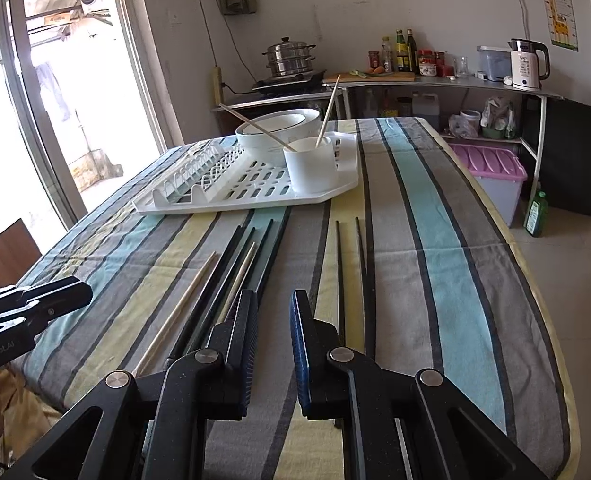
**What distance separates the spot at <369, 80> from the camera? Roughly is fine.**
Somewhere near 110 cm.

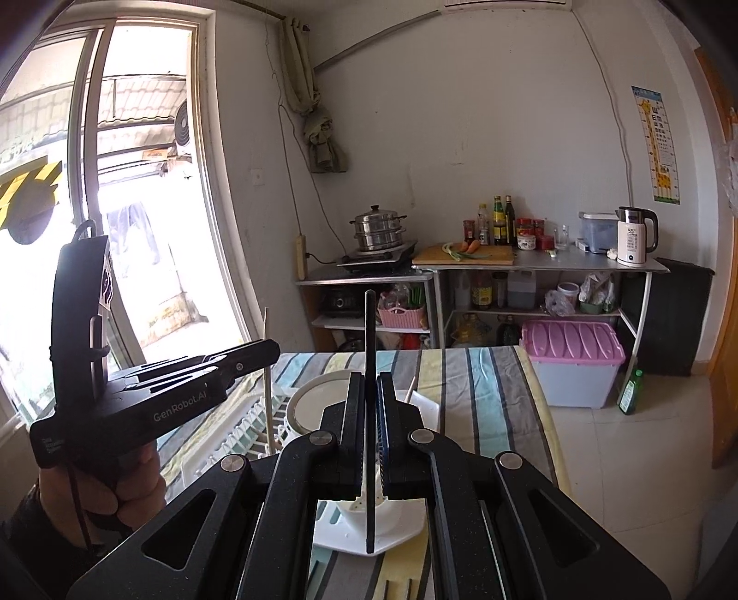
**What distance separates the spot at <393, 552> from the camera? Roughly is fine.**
Somewhere near 22 cm.

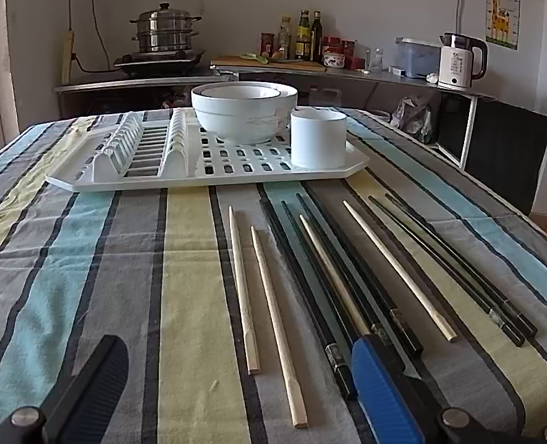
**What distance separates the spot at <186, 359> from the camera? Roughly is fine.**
Somewhere near 20 cm.

